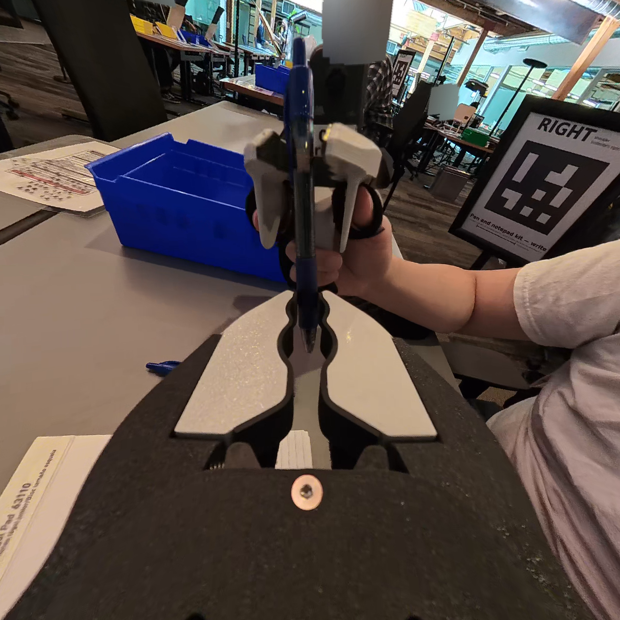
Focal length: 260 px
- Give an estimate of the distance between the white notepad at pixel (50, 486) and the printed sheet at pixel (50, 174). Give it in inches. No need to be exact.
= 20
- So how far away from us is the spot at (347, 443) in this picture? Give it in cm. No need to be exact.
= 7
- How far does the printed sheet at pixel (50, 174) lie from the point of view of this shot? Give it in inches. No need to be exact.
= 17
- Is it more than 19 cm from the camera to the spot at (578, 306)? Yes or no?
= Yes
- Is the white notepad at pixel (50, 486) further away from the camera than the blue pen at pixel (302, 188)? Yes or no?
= Yes
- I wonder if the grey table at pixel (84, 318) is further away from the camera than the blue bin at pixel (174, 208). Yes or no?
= No
